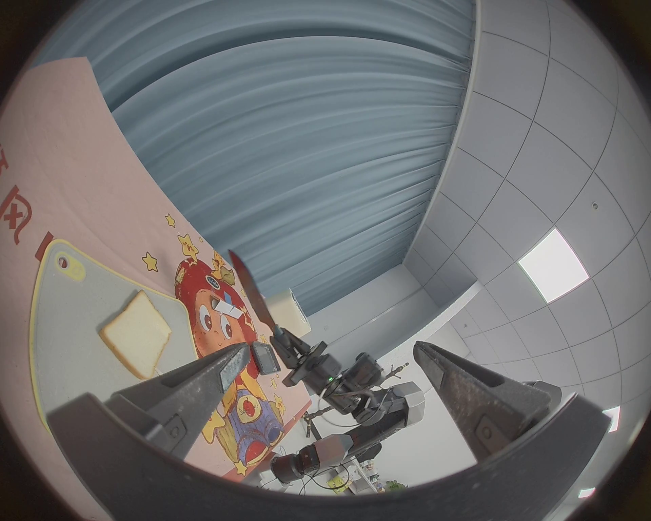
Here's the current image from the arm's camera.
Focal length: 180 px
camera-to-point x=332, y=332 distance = 2.76m
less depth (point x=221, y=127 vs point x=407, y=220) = Point x=221, y=127
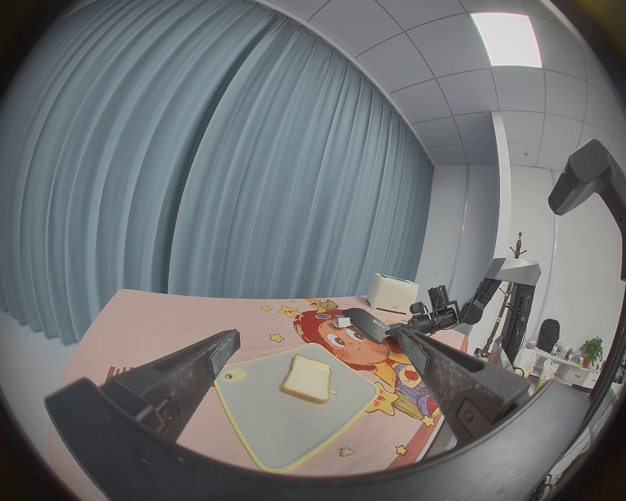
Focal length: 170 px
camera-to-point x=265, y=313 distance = 0.50m
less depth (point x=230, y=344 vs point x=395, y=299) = Point x=230, y=344
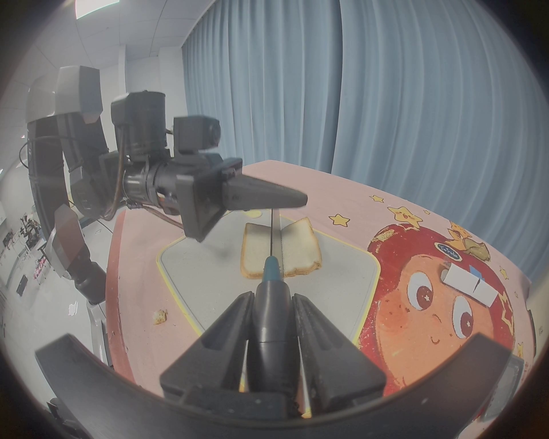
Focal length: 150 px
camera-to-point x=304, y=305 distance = 0.07m
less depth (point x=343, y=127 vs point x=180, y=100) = Point x=343, y=127
